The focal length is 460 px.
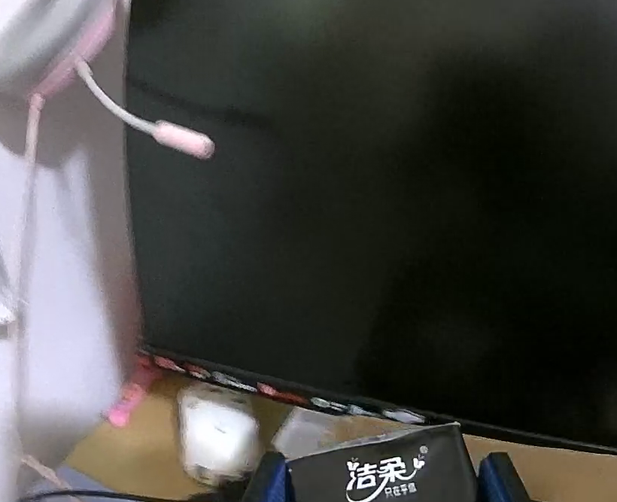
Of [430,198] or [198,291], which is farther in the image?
[198,291]

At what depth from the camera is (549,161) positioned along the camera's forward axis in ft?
0.574

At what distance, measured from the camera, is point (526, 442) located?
0.225 m

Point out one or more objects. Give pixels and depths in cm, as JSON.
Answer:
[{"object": "large dark monitor", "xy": [543, 151], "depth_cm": 17.5}, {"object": "white charger", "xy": [215, 439], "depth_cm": 31.8}]

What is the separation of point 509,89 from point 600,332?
0.406 feet

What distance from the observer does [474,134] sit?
7.21 inches

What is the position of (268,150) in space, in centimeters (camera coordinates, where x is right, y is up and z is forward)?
(-2.0, 4.8, 21.7)

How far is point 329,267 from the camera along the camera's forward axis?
228 millimetres

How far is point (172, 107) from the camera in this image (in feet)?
0.735

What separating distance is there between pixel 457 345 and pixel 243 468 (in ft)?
0.617

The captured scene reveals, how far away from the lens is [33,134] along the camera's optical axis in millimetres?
238

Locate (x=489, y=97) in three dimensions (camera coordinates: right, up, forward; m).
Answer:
(0.071, 0.066, 0.175)

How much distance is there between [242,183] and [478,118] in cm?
11.4

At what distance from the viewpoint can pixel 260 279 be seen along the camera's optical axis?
0.803 feet

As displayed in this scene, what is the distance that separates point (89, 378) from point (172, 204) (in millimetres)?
235

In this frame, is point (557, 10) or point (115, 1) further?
point (115, 1)

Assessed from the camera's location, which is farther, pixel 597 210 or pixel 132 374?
pixel 132 374

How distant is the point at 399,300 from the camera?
0.223 m
